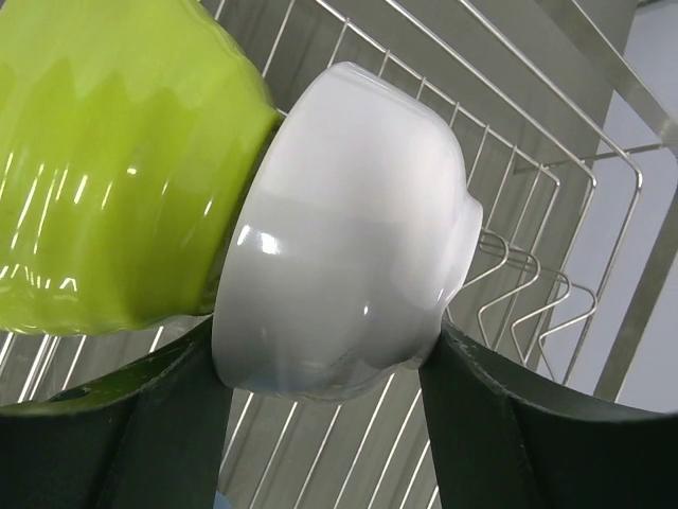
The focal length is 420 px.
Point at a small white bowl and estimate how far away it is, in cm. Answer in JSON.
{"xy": [352, 248], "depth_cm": 9.7}
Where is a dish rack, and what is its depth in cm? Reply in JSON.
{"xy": [519, 92], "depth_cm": 31.6}
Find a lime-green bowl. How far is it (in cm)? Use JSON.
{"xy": [138, 116], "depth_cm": 8.2}
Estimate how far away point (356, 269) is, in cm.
9.8
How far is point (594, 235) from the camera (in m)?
0.41
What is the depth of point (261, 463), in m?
0.27
